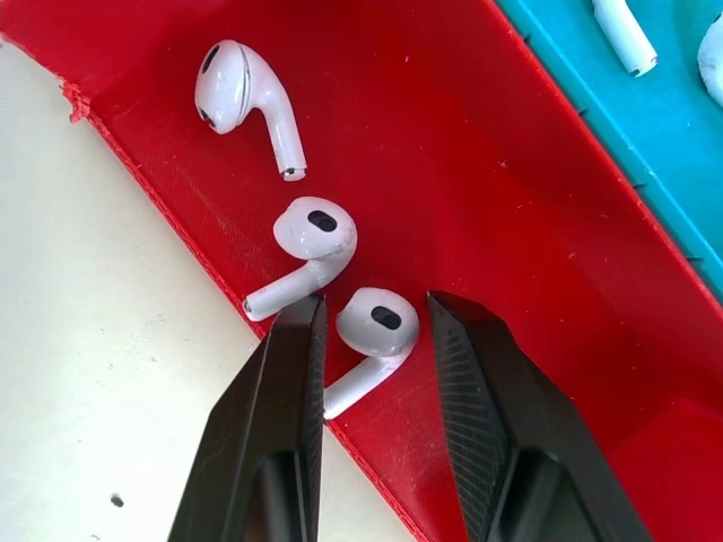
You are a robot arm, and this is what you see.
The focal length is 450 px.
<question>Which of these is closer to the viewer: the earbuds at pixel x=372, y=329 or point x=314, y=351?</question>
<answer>Point x=314, y=351</answer>
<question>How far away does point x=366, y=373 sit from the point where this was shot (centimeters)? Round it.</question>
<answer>Around 10 centimeters</answer>
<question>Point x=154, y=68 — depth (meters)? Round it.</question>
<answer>Around 0.11 meters</answer>
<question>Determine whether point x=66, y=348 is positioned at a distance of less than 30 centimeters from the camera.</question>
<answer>Yep</answer>
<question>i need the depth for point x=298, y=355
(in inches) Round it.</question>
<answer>Around 3 inches</answer>
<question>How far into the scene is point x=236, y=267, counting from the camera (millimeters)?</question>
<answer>Around 107 millimeters</answer>
